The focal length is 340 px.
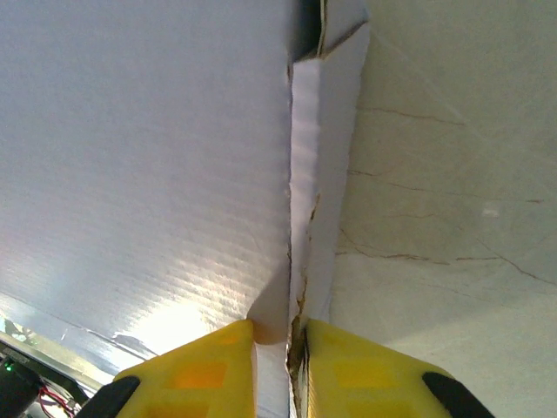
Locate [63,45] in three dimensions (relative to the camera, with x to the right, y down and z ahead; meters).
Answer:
(-0.067, -0.052, 0.107)

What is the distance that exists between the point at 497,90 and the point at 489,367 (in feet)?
0.283

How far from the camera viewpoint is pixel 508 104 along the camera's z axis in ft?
0.215

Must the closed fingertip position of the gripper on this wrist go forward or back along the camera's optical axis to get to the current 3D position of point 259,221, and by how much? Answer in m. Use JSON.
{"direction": "forward", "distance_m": 0.023}

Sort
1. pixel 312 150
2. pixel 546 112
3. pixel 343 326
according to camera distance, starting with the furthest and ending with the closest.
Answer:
pixel 343 326, pixel 312 150, pixel 546 112

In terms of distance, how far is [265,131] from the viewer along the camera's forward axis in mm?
94

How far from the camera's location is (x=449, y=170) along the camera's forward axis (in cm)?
7.8

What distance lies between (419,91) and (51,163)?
0.501ft

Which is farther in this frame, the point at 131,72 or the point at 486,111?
the point at 131,72

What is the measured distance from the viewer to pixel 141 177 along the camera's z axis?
130mm

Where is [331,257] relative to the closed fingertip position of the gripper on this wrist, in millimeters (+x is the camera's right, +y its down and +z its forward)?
(16, -20, 13)

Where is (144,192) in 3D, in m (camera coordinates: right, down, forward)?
(-0.052, -0.007, 0.135)

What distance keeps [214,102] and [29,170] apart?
121mm

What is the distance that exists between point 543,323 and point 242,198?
0.299 ft

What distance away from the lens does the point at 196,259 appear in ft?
0.472

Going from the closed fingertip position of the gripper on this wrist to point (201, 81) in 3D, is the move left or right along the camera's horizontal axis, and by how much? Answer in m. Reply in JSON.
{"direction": "left", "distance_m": 0.021}

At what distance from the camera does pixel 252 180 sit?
0.350 ft

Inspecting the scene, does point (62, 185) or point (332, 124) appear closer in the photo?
point (332, 124)

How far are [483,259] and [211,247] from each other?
0.093 metres

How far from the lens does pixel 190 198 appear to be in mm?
125

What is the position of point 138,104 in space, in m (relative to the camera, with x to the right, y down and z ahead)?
(-0.043, -0.034, 0.109)

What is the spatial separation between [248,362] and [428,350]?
0.238 feet

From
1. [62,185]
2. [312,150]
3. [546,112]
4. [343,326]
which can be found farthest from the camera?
[62,185]

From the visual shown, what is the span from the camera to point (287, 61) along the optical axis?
0.261 feet

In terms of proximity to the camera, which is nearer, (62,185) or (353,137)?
(353,137)

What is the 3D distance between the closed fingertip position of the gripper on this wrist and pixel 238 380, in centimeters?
3.1

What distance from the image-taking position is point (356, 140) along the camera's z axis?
0.273 ft
